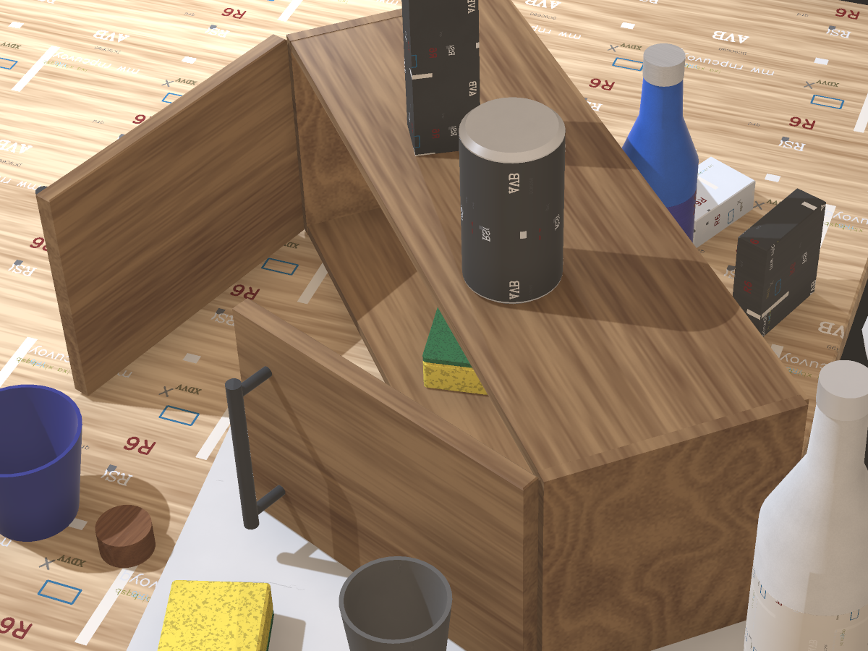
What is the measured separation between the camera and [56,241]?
141.4cm

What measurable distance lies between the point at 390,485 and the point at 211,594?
0.150 m

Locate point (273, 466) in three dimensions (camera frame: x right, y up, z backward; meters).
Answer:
(-0.111, -0.097, -1.376)

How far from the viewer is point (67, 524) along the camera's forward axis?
4.658ft

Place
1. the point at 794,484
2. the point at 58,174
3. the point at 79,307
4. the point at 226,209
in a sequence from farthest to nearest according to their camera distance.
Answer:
the point at 58,174, the point at 226,209, the point at 79,307, the point at 794,484

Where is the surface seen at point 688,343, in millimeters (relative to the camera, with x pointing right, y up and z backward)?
(161, -12, -1262)

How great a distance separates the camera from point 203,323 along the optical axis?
1.581 meters

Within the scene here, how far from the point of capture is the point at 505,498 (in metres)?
1.190

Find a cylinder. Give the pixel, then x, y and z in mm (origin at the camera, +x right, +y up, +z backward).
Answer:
[125, 536], at (-214, -146, -1383)

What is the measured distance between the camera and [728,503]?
1.250 metres

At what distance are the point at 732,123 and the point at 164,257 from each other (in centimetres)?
54.0

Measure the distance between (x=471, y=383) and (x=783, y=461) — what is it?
31.1cm

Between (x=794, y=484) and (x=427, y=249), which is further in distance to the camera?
(x=427, y=249)

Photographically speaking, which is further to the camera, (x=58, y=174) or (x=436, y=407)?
(x=58, y=174)

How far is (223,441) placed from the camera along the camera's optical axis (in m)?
1.479

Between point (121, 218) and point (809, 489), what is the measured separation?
1.914 feet

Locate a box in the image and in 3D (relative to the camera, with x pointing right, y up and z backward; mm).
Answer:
(779, 260), at (261, 49, -1508)

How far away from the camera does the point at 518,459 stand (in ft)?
4.733

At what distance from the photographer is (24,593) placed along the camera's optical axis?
1.376m
